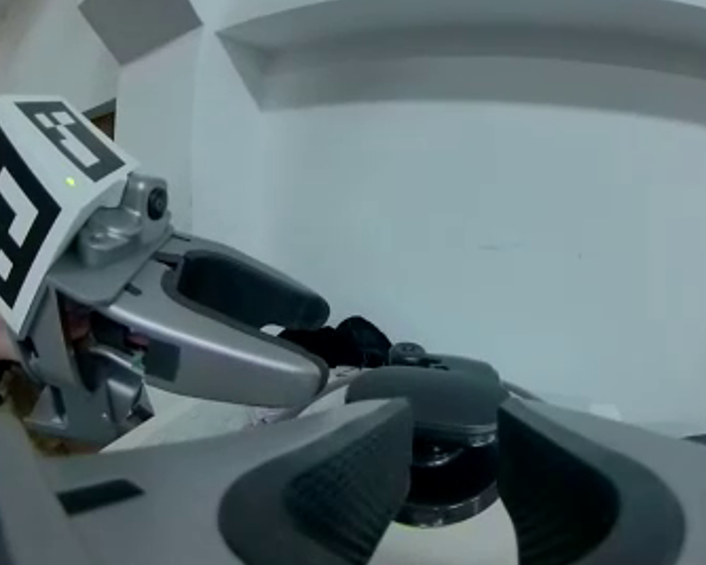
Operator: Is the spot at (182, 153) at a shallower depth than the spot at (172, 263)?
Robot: no
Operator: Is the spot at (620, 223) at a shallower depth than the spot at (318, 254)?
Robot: yes
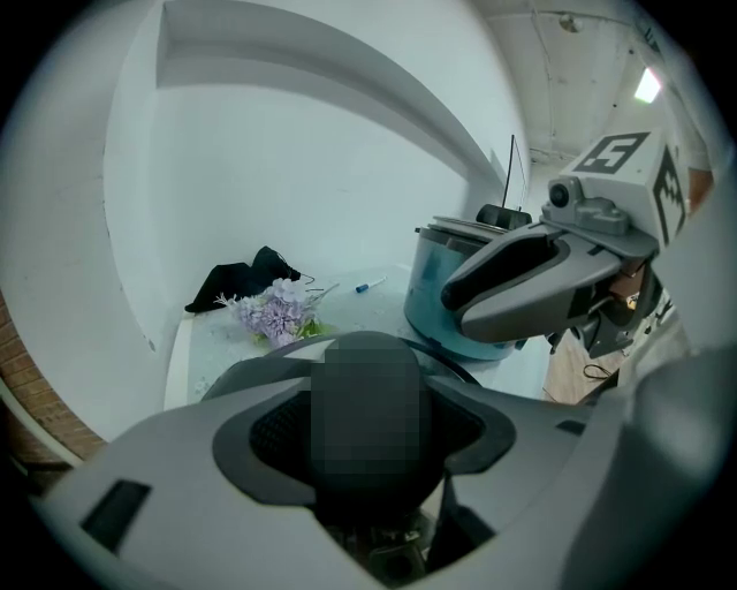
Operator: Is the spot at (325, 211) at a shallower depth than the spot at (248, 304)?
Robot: no
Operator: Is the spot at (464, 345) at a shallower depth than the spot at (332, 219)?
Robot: yes
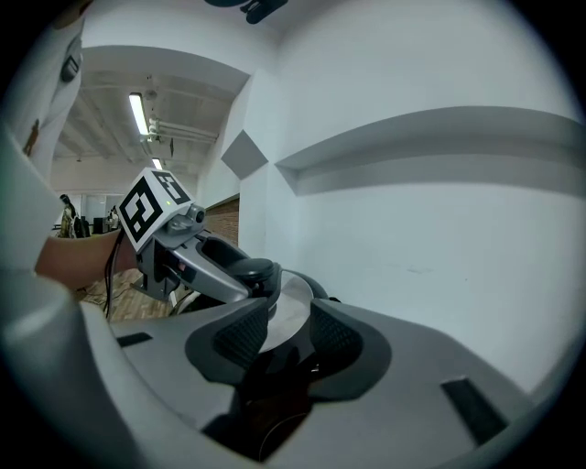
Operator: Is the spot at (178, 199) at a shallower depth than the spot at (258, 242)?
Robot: yes
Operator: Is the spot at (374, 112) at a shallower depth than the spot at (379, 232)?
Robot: yes
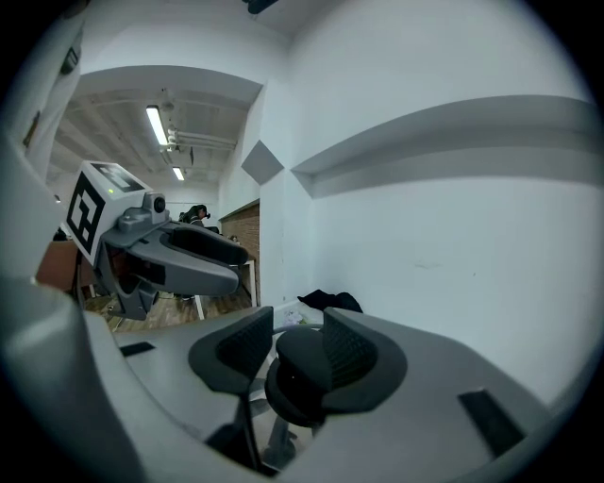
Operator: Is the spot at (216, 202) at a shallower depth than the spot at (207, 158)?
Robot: no
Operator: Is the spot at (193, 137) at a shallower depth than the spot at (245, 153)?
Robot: no
